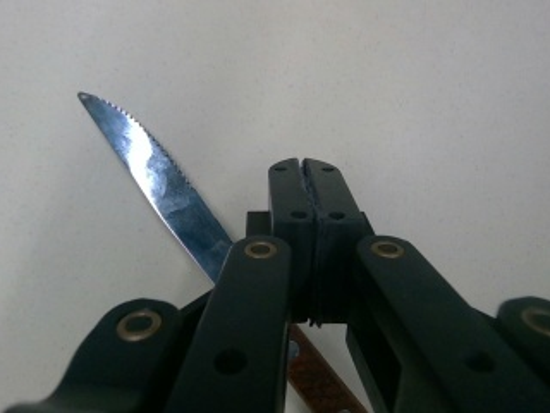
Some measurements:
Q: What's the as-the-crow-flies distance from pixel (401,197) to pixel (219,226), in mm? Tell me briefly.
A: The vector from pixel (401,197) to pixel (219,226) has a length of 69 mm.
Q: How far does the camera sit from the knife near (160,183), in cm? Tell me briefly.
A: Seen from the camera, the knife near (160,183) lies at a depth of 13.5 cm.
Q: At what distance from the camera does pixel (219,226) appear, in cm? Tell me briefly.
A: The distance from the camera to pixel (219,226) is 13.4 cm.
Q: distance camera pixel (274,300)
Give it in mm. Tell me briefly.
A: In this image, the depth of pixel (274,300) is roughly 61 mm.
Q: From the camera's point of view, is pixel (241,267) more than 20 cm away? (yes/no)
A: no
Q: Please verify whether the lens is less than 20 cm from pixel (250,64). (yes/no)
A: yes
